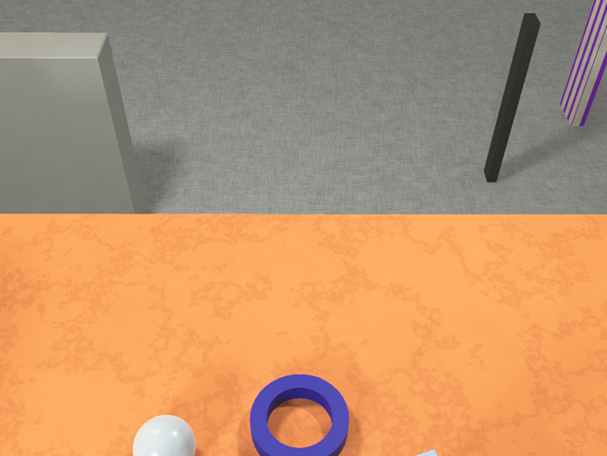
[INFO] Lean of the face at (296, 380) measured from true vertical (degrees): 90
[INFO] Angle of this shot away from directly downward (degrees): 46
